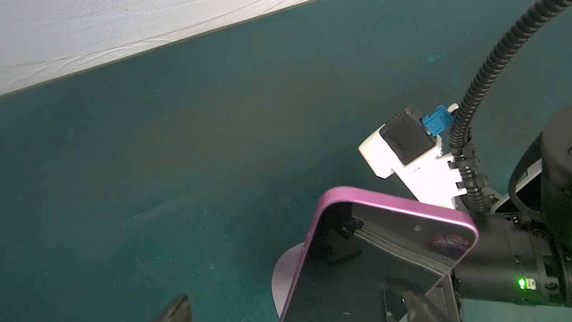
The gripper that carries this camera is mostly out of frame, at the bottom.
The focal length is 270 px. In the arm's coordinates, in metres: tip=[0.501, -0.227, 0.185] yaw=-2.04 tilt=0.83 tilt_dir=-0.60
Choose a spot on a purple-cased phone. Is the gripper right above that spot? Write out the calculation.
Purple-cased phone: pixel (387, 222)
Spot straight below the gripper: (275, 283)
Offset right in the picture ≈ 0.041 m
Offset up in the picture ≈ 0.031 m
Picture right, in the arm's axes = (cos(yaw), sin(yaw)) = (cos(-2.04), sin(-2.04)) = (-0.452, -0.892)
Picture up, in the arm's axes = (-sin(yaw), cos(yaw)) = (0.892, -0.452)
Move = offset right · picture right + offset up · picture up = 0.041 · (-0.452, -0.892) + 0.031 · (0.892, -0.452) = (0.009, -0.051) m
New position = tip + move = (0.501, -0.227) + (0.009, -0.051) = (0.510, -0.278) m
Length of the move = √(0.009² + (-0.051)²) = 0.052 m
Lined up (within 0.02 m)? 0.052 ≥ 0.02, so no
